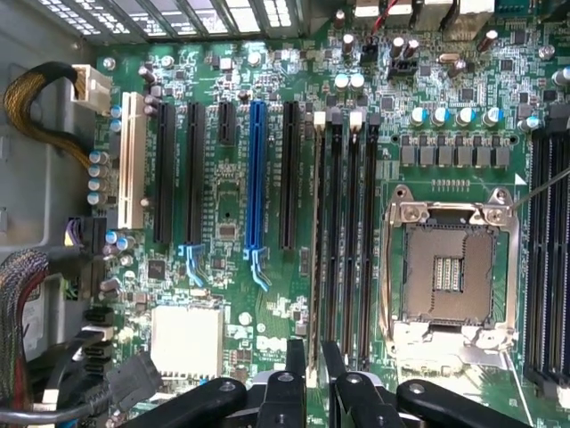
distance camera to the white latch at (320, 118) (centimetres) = 20.0
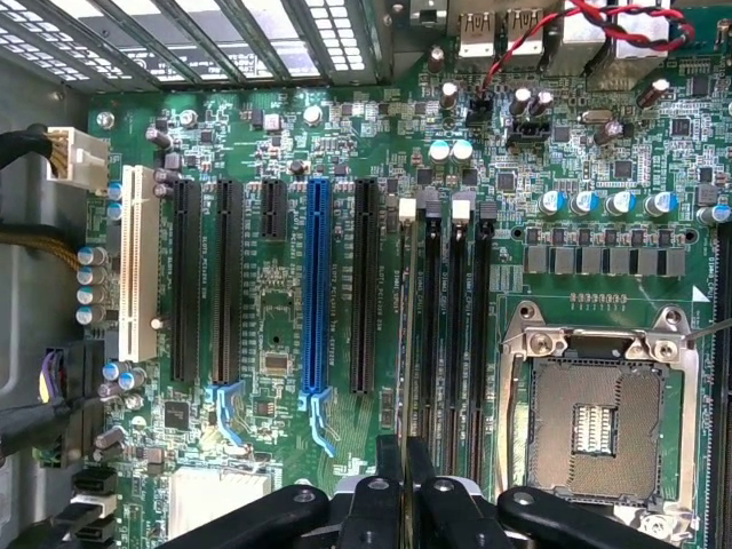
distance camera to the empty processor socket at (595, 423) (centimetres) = 18.3
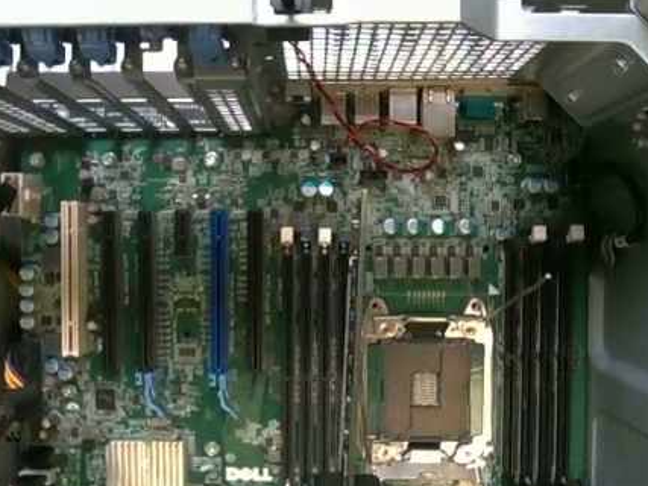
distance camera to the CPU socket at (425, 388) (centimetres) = 33.9
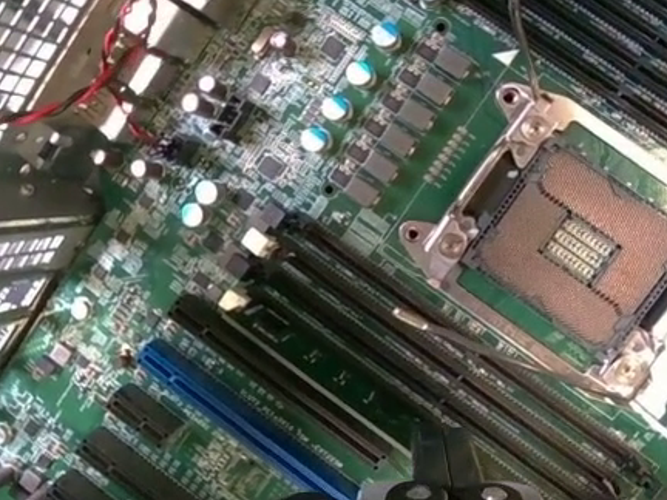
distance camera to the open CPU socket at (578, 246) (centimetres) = 19.4
